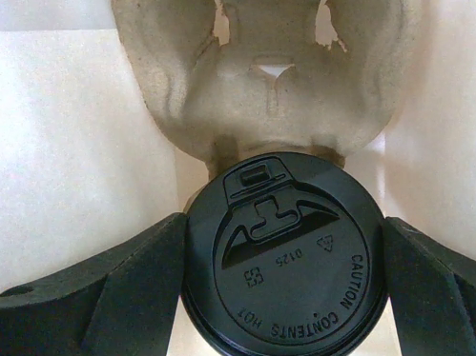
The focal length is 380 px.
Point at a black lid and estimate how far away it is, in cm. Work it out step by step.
Location: (284, 293)
Opposite edges: (186, 263), (382, 263)
Size in the image = 382 - 186 = 196 px
Real size: about 7.3 cm
Distance = focal length * real size / size in the image = 380 * 7.3 / 196 = 14.2 cm
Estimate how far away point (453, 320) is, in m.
0.08
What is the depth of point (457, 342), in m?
0.08
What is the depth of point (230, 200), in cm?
14.7
